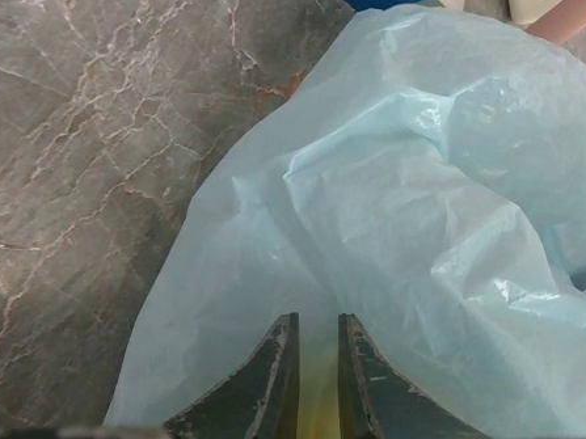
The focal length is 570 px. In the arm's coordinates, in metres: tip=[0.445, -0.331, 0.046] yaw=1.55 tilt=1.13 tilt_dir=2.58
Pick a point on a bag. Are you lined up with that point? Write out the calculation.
Bag: pixel (442, 224)
Spot straight below the gripper: (317, 322)
Offset right in the picture ~ 0.013 m
Offset up in the picture ~ 0.025 m
Picture right, in the arm's axes = (cos(yaw), sin(yaw)) = (cos(1.55), sin(1.55)) = (0.021, 1.000)
Picture up, in the arm's axes = (-sin(yaw), cos(yaw)) = (-1.000, 0.021)
Move = offset right * picture right + offset up * picture up = 0.013 * (0.021, 1.000) + 0.025 * (-1.000, 0.021) = (-0.025, 0.014) m
Goal = tip + move = (0.445, -0.331) + (-0.025, 0.014) = (0.420, -0.317) m
Length of the move = sqrt((-0.025)**2 + 0.014**2) = 0.029 m
Lined up (within 0.02 m)? 0.029 >= 0.02, so no
